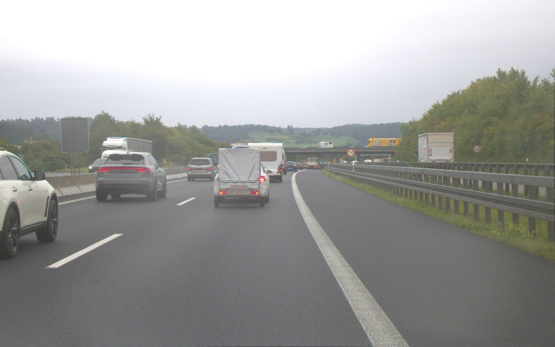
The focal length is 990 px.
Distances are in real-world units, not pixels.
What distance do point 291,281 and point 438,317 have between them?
300 centimetres

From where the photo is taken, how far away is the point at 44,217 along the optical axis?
16.2m

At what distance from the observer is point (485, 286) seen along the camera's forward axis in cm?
1171

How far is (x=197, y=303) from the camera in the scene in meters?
10.3

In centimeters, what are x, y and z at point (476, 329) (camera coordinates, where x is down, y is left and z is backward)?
(143, -181, -893)

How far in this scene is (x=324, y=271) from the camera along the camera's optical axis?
13.3 m

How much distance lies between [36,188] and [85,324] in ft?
23.6

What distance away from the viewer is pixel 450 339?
8353 millimetres

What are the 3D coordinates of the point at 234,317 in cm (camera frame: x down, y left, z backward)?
(140, 39, -946)

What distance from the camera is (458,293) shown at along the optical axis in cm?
1113

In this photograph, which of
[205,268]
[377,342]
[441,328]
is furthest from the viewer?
[205,268]

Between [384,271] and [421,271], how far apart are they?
0.51 metres

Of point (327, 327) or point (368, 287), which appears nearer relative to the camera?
point (327, 327)

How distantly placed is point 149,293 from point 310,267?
3.32 metres

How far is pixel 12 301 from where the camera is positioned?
34.3 ft

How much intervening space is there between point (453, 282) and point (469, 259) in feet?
9.83

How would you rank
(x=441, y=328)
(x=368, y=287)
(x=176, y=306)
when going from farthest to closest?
(x=368, y=287) > (x=176, y=306) > (x=441, y=328)

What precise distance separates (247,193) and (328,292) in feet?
58.9

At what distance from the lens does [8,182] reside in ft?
47.1

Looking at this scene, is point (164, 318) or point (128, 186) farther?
point (128, 186)

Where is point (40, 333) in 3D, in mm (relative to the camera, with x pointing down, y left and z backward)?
(1408, 2036, -8571)

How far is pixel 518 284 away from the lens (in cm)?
1205

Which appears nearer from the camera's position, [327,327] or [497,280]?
[327,327]
